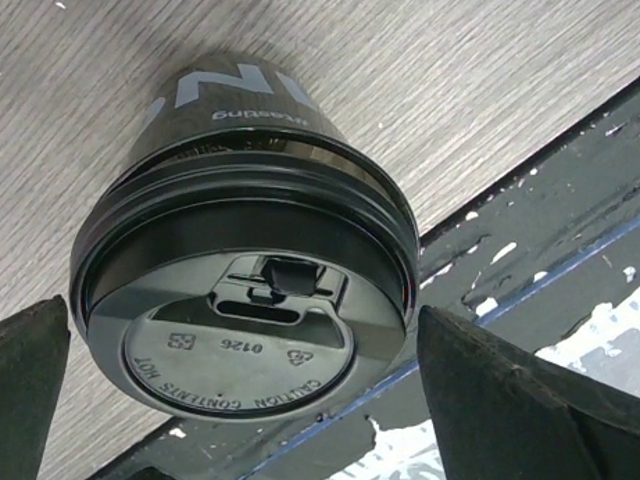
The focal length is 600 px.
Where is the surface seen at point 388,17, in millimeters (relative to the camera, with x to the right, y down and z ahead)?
(23, -79, 216)

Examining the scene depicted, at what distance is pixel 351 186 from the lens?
0.133 m

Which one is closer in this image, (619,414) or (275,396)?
(619,414)

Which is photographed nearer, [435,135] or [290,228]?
[290,228]

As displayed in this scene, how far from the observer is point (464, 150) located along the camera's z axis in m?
0.256

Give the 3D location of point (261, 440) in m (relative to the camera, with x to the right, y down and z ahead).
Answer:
(-0.034, 0.116, 0.344)

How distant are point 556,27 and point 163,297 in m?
0.183

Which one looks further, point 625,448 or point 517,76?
point 517,76

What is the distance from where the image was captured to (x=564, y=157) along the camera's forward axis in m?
0.267

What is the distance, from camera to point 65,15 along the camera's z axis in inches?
7.63

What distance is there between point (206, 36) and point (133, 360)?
12.0cm

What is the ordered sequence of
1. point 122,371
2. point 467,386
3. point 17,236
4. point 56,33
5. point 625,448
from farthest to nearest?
point 17,236, point 56,33, point 122,371, point 467,386, point 625,448

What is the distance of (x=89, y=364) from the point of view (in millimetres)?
289

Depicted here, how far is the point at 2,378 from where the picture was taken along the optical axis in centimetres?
10.3

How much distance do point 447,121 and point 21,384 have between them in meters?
0.188

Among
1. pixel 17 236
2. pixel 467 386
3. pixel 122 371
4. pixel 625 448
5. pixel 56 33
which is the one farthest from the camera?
pixel 17 236

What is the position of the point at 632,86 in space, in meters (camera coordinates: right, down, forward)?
(0.125, -0.062, 0.256)

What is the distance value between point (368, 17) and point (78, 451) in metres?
0.276

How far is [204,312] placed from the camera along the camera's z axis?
135 millimetres

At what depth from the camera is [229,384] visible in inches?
6.04

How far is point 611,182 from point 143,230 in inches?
8.91

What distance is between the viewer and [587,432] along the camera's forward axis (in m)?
0.079

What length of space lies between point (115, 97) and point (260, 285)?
121 mm
